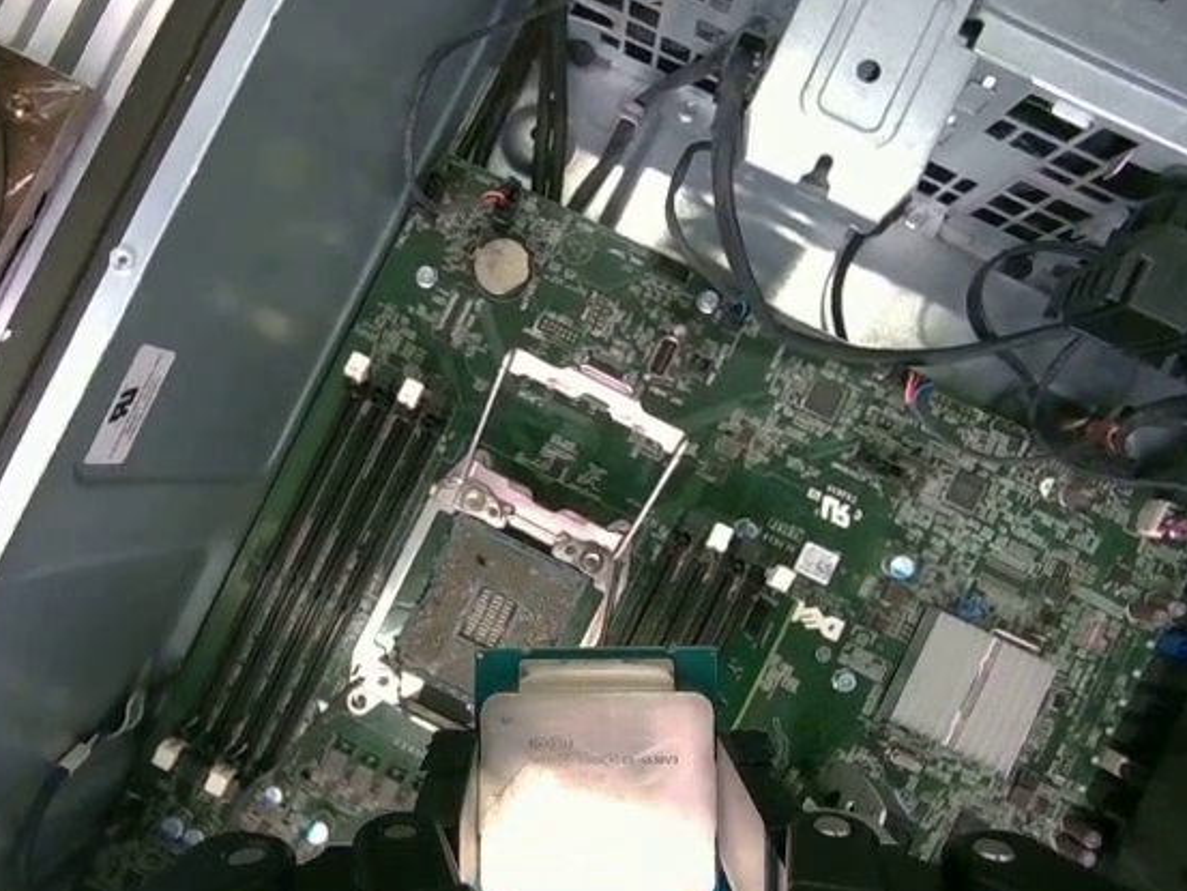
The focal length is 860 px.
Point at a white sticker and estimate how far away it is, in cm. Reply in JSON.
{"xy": [153, 361], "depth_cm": 19.6}
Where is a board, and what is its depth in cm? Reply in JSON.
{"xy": [825, 479], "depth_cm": 29.8}
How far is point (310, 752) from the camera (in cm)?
30.0
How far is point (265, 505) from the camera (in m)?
0.30
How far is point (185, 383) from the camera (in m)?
0.21
